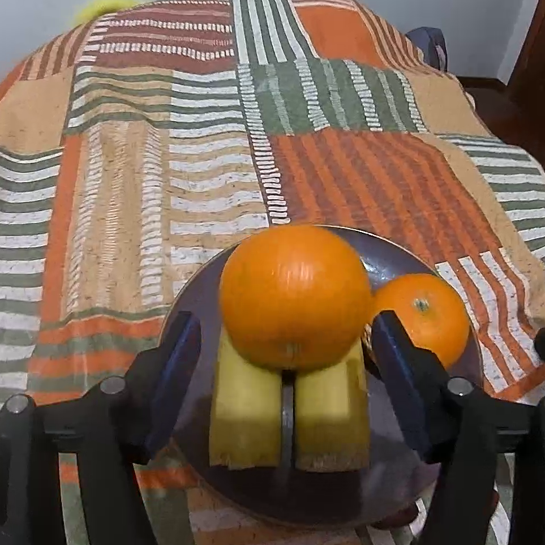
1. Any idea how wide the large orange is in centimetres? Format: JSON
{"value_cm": 6.6}
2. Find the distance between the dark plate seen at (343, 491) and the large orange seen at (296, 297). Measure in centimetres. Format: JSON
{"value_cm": 11.4}
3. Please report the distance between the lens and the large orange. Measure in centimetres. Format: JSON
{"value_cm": 12.9}
